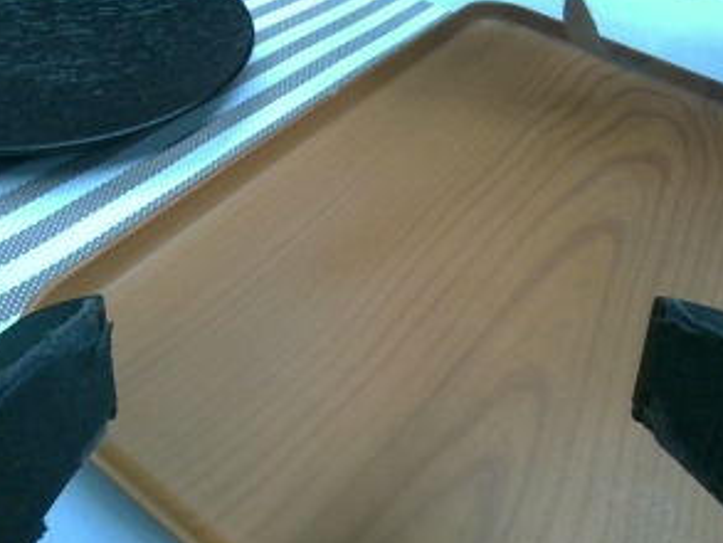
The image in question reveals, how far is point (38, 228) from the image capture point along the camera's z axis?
19.8cm

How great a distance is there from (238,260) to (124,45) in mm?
160

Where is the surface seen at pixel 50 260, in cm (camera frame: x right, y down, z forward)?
(-11.5, -0.4, 19.0)

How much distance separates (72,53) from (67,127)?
78 mm

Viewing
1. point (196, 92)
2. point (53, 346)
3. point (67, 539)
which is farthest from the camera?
point (196, 92)

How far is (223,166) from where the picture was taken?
8.70 inches

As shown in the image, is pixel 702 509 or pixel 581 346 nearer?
pixel 702 509

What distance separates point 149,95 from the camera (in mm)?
244

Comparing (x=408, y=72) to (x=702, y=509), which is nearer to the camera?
(x=702, y=509)

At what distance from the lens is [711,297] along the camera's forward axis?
0.231m

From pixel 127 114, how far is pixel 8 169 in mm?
54

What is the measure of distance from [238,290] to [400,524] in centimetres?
9.5

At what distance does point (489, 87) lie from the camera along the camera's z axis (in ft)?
1.039

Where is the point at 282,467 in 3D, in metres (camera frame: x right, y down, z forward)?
(-0.023, 0.057, 0.153)

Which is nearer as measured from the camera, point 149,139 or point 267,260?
point 267,260

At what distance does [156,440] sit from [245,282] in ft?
0.213

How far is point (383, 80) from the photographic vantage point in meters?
0.298

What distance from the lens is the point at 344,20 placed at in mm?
356

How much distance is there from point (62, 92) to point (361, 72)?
14.8cm

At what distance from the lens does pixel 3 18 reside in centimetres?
27.7

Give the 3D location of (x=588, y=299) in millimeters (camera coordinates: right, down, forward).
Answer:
(89, 11, 218)

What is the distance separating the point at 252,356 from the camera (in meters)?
0.175

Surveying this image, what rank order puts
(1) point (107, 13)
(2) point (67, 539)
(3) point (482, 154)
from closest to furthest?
(2) point (67, 539) < (3) point (482, 154) < (1) point (107, 13)
